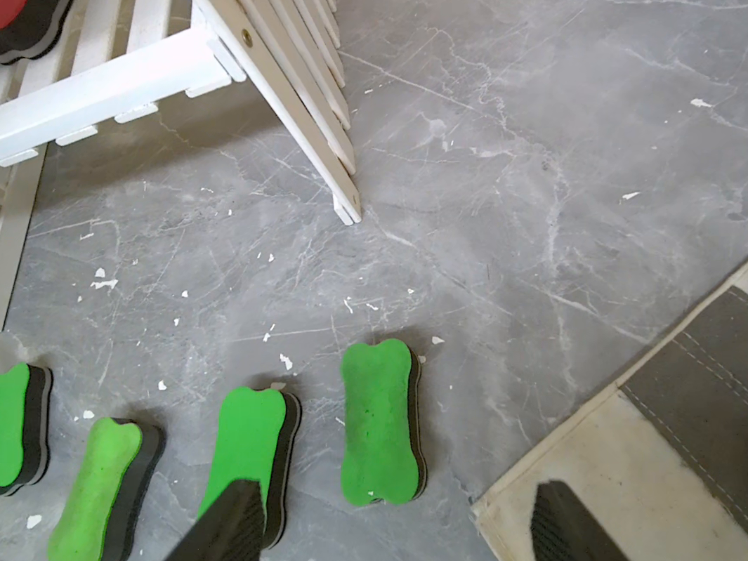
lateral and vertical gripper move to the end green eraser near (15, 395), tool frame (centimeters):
24.0 left, 13.2 down
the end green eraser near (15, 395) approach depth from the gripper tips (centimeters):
16.3
